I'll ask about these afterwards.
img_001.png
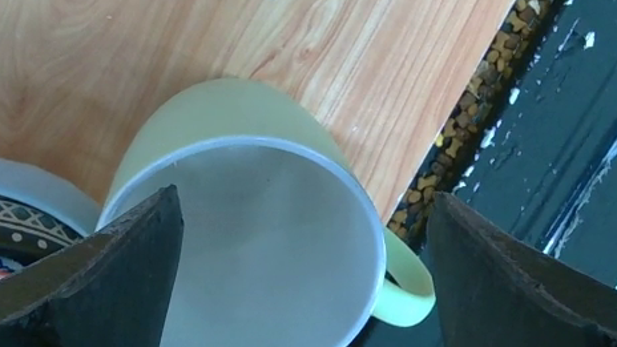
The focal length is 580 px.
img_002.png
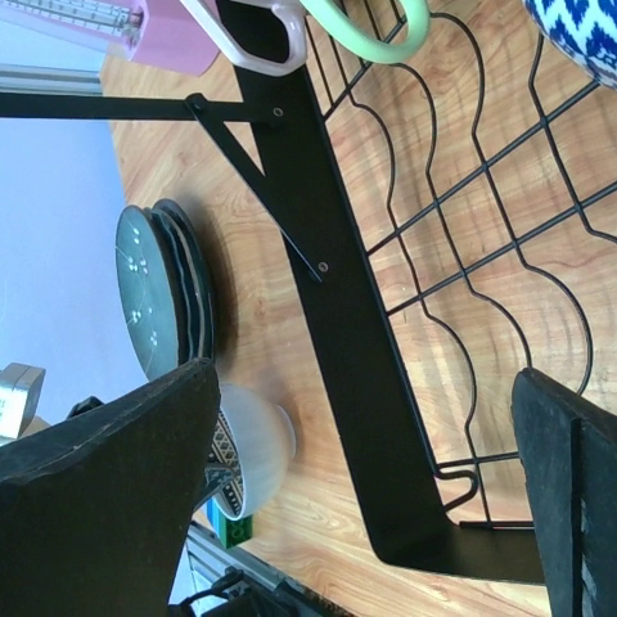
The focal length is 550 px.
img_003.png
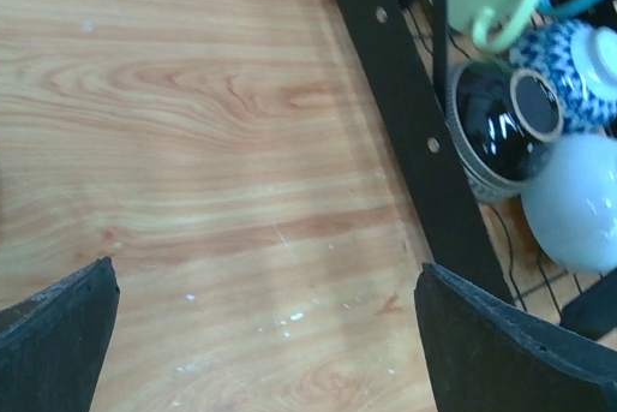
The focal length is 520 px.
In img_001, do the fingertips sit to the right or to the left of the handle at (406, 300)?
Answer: left
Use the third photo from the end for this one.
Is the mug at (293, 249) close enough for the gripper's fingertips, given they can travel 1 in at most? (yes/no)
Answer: no
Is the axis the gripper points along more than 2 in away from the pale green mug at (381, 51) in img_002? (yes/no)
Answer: no
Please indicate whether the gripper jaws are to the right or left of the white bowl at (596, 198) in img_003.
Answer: left
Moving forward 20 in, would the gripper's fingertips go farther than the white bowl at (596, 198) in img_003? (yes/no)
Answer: yes
